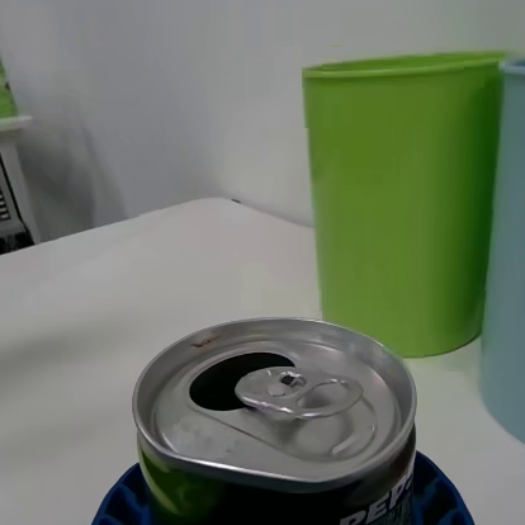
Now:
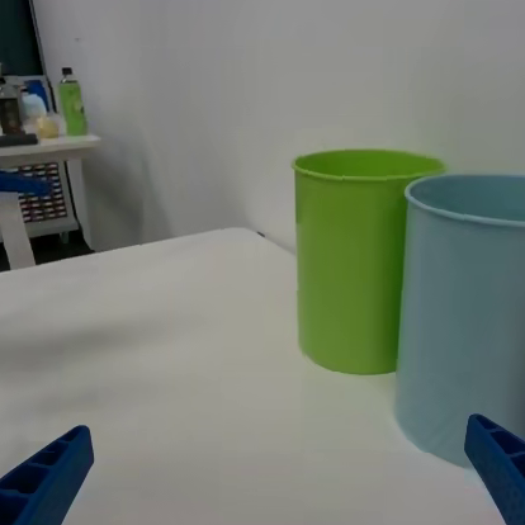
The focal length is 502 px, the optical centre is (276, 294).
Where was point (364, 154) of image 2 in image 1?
[384, 61]
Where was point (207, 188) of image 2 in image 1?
[166, 158]
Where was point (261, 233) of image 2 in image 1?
[237, 200]
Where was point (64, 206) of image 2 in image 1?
[5, 207]
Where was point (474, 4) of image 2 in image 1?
out of view
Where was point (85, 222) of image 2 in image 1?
[32, 223]
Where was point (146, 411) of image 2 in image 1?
[130, 447]
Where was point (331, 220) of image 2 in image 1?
[370, 139]
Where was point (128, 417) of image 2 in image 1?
[105, 461]
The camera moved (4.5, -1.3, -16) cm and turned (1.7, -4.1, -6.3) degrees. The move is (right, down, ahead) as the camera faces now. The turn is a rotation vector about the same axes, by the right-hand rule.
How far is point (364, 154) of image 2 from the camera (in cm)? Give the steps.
Match in image 1: (384, 61)
Lens distortion: small
Without the rotation = (384, 61) rotated by (-1.7, 4.1, 6.3) degrees = (445, 90)
Shift in x = 445 - 364 = 81 px
Pixels from centre = 445 - 276 = 169 px
Depth = (focal length · move right - pixels from centre · move ahead) / shift = (502 · 4.5 - 169 · (-16)) / 81 = (2259 - (-2704)) / 81 = 4963 / 81 = 61.3 cm
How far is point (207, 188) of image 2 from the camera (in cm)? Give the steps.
Match in image 1: (166, 158)
Lens distortion: small
Without the rotation = (166, 158) rotated by (-1.7, 4.1, 6.3) degrees = (218, 166)
Shift in y = 166 - 188 = -22 px
Pixels from centre = 166 - 294 = -128 px
Depth = (focal length · move down - pixels from centre · move ahead) / shift = (502 · (-1.3) - (-128) · (-16)) / (-22) = (-652.6 - 2048) / (-22) = -2700.6 / (-22) = 122.8 cm
